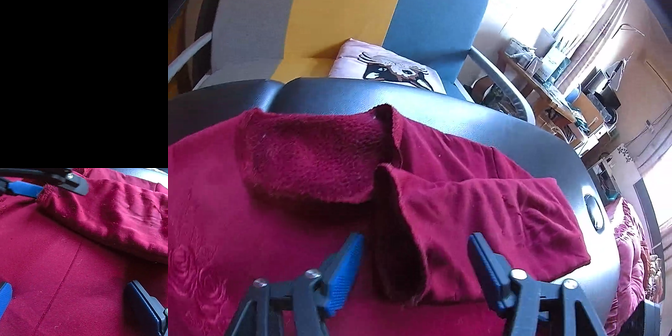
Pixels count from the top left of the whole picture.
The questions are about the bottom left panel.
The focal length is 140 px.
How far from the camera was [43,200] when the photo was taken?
15.3 centimetres

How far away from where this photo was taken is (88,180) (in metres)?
0.18

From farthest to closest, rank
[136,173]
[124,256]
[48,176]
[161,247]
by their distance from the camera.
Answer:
[136,173] → [124,256] → [161,247] → [48,176]

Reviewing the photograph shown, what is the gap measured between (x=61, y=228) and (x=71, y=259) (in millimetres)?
42

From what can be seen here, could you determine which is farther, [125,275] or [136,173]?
[136,173]

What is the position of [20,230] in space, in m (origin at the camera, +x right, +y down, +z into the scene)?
(-0.070, -0.023, 0.143)

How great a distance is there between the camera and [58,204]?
149mm

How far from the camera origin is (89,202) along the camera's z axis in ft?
0.53

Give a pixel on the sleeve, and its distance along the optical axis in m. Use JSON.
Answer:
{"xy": [149, 222], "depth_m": 0.136}

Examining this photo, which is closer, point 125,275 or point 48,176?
point 48,176

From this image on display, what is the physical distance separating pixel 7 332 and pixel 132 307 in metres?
0.10

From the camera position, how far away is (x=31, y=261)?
0.397 ft

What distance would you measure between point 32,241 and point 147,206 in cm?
13.5

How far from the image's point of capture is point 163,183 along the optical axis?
243 millimetres

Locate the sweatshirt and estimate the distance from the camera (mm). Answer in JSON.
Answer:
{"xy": [69, 275], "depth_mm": 116}

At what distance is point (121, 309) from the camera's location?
10.1 centimetres

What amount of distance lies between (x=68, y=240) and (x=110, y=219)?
48mm

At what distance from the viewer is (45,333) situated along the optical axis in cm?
8.6

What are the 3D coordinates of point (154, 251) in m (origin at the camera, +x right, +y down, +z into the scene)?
(0.061, 0.001, 0.110)
